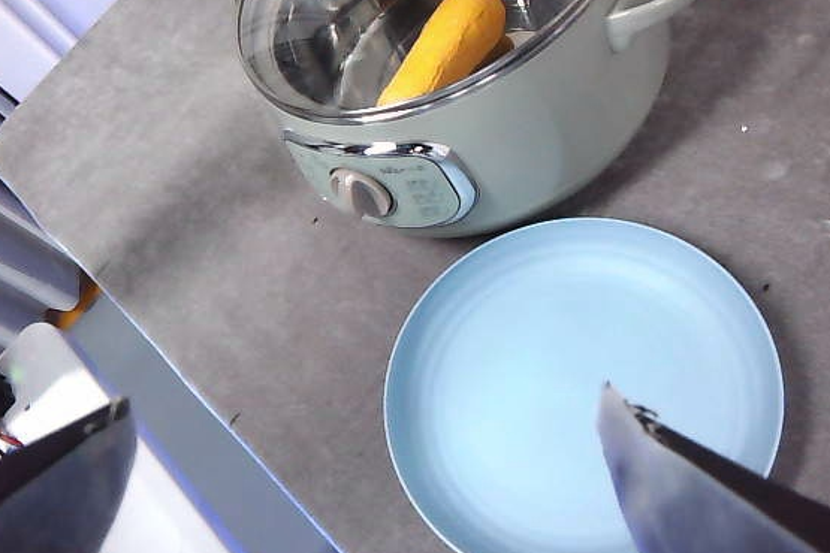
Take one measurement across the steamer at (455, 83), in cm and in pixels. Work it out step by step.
Physical size: about 23.6 cm
Edge pixels: (251, 83), (661, 83)
Size in the image = 661 - 251 = 410 px
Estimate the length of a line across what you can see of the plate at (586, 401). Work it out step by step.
Physical size: about 19.9 cm
Edge pixels: (433, 528), (723, 267)
Size in the image = sqrt((723 - 433)^2 + (528 - 267)^2) = 390 px
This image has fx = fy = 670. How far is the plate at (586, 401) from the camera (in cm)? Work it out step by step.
Distance from the camera = focal length * physical size / size in the image = 670 * 19.9 / 390 = 34.2 cm
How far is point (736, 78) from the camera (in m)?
0.419
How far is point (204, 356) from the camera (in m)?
0.491
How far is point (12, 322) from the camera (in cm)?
149.6
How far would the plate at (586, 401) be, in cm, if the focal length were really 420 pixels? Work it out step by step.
Distance from the camera = focal length * physical size / size in the image = 420 * 19.9 / 390 = 21.4 cm
